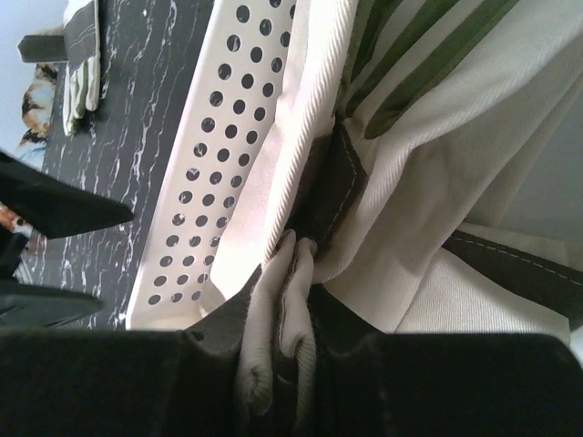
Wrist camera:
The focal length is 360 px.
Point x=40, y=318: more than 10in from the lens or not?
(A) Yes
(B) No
(B) No

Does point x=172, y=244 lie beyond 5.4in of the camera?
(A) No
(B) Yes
(B) Yes

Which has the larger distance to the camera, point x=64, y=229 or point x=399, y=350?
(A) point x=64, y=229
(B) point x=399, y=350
(A) point x=64, y=229

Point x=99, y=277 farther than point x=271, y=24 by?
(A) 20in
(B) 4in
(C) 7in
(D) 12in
(D) 12in

